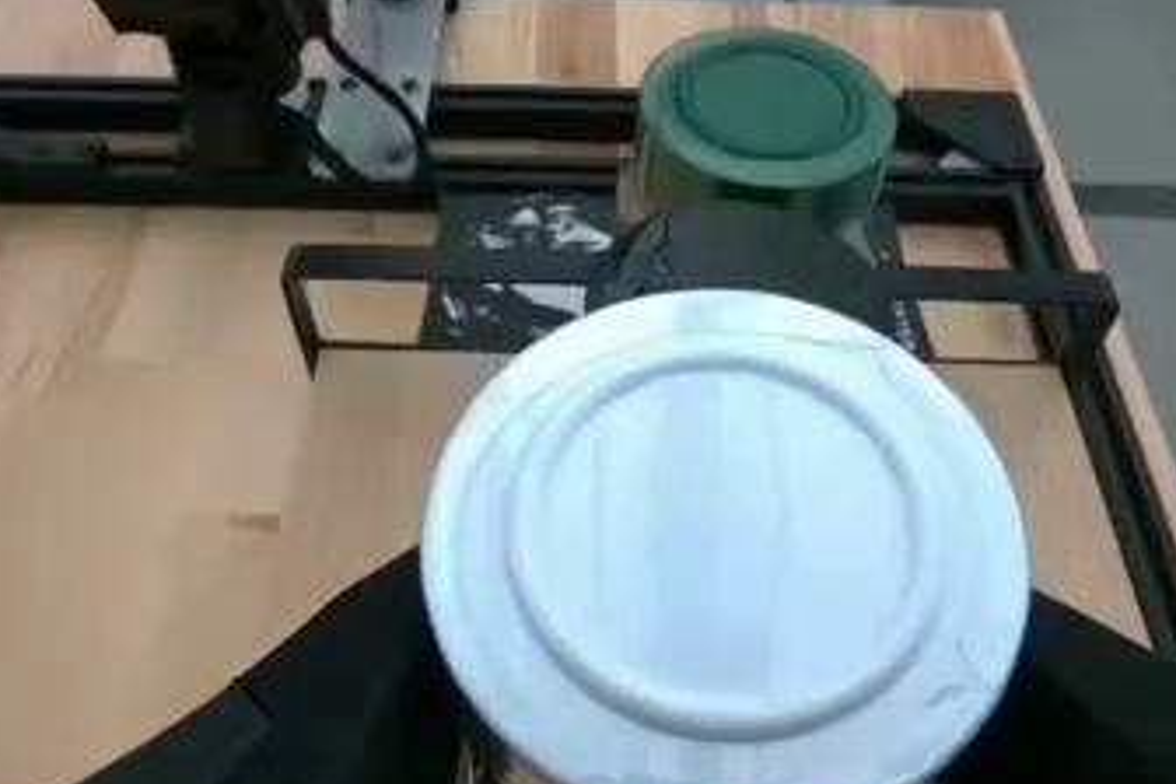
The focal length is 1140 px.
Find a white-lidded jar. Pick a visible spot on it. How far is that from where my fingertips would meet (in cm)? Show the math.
Where the fingertips would meet: pixel (703, 598), depth ≈ 10.9 cm
White-lidded jar: pixel (733, 568), depth ≈ 8.1 cm
Ahead = object depth − fingertip depth = 8.1 − 10.9 = -2.8 cm
Right of the fingertips ≈ -0.1 cm
Down from the fingertips ≈ -0.7 cm
Distance = √(ahead² + right² + down²) = √((-2.8)² + (-0.1)² + (-0.7)²) = 2.9 cm
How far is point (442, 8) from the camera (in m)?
0.616
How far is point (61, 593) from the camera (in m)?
0.416
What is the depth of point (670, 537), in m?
0.082
